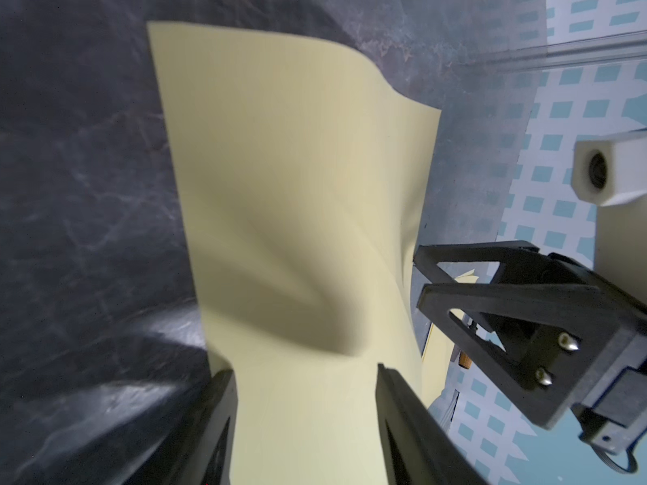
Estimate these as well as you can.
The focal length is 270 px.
What is the depth value of the spot at pixel <243, 327>?
=> 3.8 in
the spot at pixel <511, 22> further than 19 in from cam
Reply YES or NO.
=> NO
Quick one: depth of the spot at pixel <508, 295>?
=> 6.0 in
